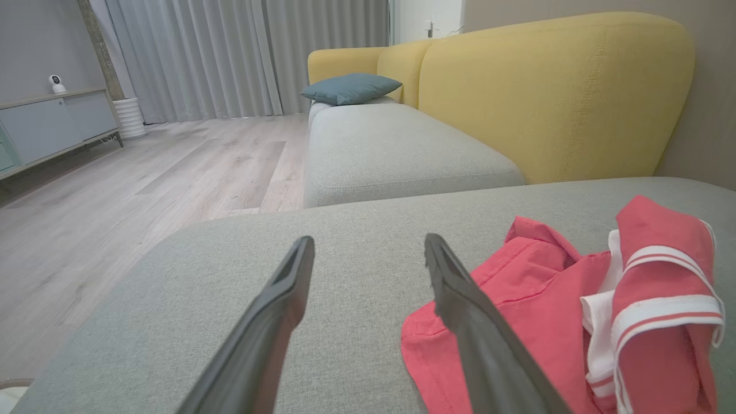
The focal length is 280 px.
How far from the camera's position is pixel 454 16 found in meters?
1.723

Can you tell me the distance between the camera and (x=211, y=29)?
303.8cm

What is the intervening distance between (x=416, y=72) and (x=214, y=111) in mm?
2903

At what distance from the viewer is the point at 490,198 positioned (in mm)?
469

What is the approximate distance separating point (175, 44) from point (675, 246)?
4.231 meters

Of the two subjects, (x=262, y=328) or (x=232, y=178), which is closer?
(x=262, y=328)

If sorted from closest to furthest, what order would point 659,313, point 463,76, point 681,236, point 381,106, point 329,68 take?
point 659,313
point 681,236
point 463,76
point 381,106
point 329,68

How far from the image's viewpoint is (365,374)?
0.218m

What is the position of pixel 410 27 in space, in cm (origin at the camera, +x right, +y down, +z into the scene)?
(38.9, -176.5, 254.5)

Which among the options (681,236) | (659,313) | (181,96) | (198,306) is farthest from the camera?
(181,96)

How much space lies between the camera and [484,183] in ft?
2.251

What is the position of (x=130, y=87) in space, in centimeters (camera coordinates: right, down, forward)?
(-273.9, -152.3, 311.6)

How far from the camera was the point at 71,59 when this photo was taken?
7.437ft

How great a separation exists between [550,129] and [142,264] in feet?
2.798

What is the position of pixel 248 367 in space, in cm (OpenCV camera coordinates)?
(-2.6, 3.2, 6.0)

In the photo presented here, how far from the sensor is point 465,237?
363 millimetres

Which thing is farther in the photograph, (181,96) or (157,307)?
(181,96)

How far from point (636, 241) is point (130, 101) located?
3.640 meters

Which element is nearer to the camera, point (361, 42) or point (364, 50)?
point (364, 50)

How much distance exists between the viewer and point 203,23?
3.001 m

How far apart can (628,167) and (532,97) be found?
289 millimetres

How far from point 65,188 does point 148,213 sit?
2.899ft

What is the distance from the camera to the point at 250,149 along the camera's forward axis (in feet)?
7.261
